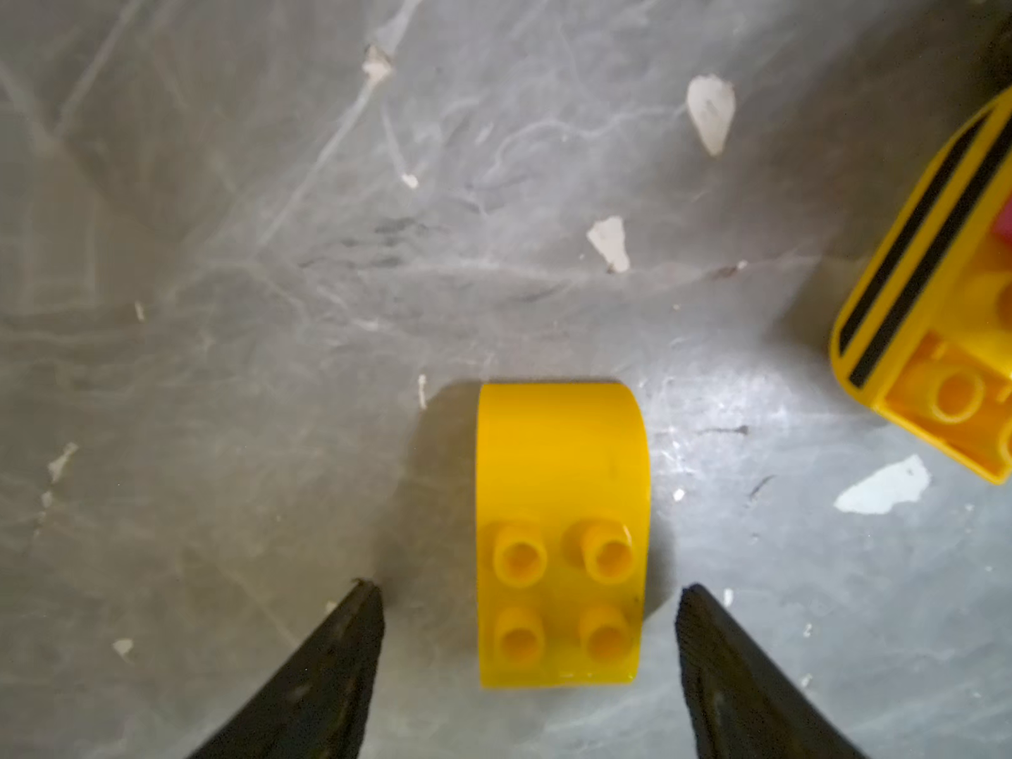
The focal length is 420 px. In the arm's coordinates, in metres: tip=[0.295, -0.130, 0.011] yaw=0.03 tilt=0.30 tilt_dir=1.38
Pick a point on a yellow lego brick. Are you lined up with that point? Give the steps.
Yellow lego brick: at (964, 351)
Going straight down, the gripper lands at: (521, 589)
Offset right in the image: about 0.073 m
Offset up in the image: about 0.056 m
Image right, in the arm's axes = (cos(yaw), sin(yaw)) = (cos(0.03), sin(0.03)) = (1.000, 0.030)
Image up, in the arm's axes = (-sin(yaw), cos(yaw)) = (-0.030, 1.000)
Move = offset right * image right + offset up * image up = 0.073 * (1.000, 0.030) + 0.056 * (-0.030, 1.000) = (0.071, 0.058) m
New position = tip + move = (0.295, -0.130) + (0.071, 0.058) = (0.366, -0.072) m
Length of the move = sqrt(0.071^2 + 0.058^2) = 0.092 m
Lined up (within 0.02 m)? 0.092 >= 0.02, so no
